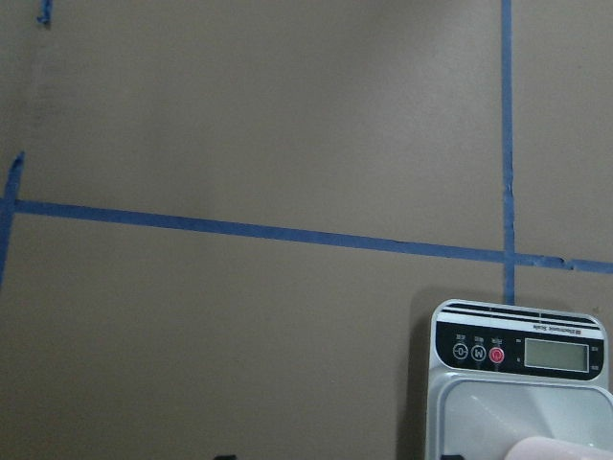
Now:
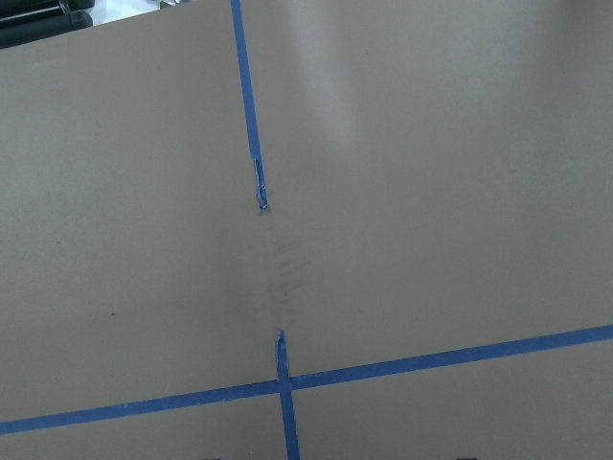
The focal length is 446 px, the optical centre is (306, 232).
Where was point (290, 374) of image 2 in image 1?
[18, 196]
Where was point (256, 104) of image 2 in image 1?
out of view
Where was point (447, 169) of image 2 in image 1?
[248, 48]
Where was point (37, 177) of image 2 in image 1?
out of view
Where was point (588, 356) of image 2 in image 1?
[304, 251]
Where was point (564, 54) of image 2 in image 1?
out of view
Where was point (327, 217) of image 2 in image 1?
[110, 54]
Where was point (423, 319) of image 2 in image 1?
[171, 181]
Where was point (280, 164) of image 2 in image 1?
out of view
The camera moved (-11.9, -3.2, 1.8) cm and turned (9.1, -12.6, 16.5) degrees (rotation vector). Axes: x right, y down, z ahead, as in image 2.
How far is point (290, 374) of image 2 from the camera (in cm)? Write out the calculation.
Same point in image 1: (18, 196)
Lens distortion: small
Without the rotation = (18, 196) rotated by (-9.1, 12.6, -16.5) degrees = (149, 329)
Parallax in x = 149 - 290 = -141 px
Pixels from centre = 149 - 306 = -157 px
Depth = (focal length * move right - pixels from centre * move ahead) / parallax = (446 * (-11.9) - (-157) * 1.8) / (-141) = (-5307.4 - (-282.6)) / (-141) = -5024.8 / (-141) = 35.6 cm
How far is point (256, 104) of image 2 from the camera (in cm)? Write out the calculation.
Same point in image 1: out of view, so can't triangulate
Depth ~ 43.2 cm
